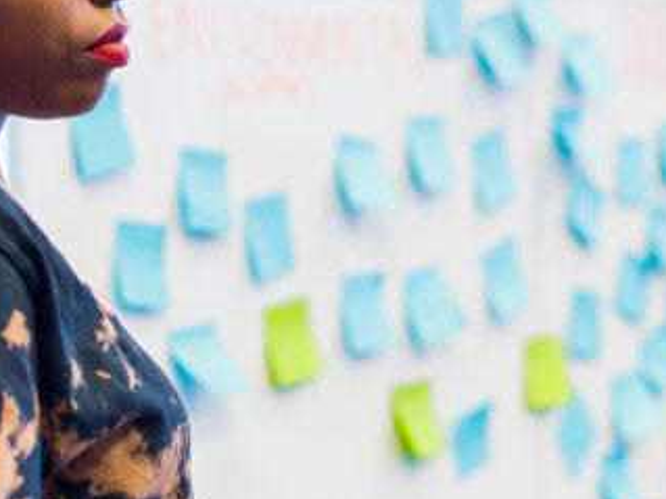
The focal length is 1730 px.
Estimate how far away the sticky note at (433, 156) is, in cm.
175.7
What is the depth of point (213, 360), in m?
1.529
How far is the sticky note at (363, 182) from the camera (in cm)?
168.2
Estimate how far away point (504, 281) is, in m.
1.853
